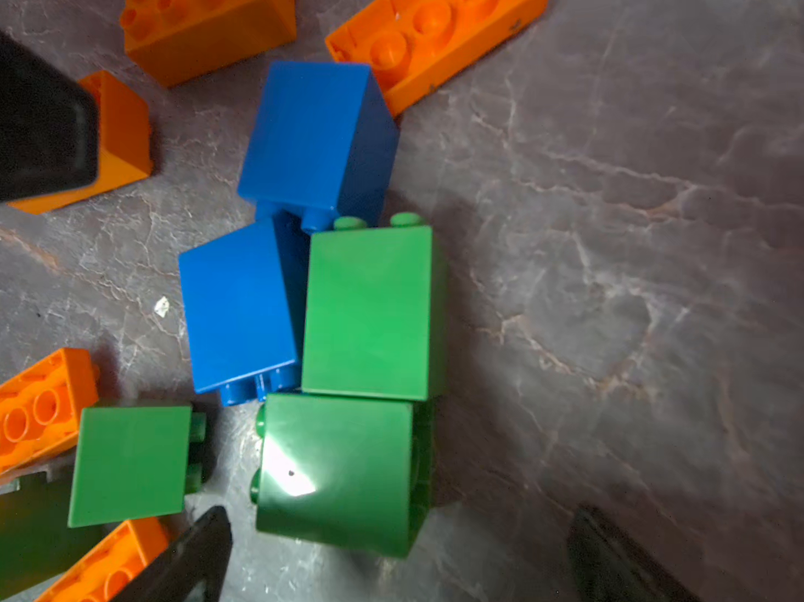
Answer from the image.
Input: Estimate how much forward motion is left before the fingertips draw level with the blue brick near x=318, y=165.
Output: 1.7 inches
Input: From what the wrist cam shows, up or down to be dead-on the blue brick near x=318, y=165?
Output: up
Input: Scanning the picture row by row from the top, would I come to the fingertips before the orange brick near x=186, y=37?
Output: no
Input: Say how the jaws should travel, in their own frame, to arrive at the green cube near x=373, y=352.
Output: 0.1 inches left, 1.6 inches up, 0.5 inches forward
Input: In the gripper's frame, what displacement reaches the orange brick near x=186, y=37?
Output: 3.0 inches left, 4.5 inches up, 4.2 inches forward
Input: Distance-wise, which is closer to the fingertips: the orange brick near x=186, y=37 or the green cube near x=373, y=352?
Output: the green cube
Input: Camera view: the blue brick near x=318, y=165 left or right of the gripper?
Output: left
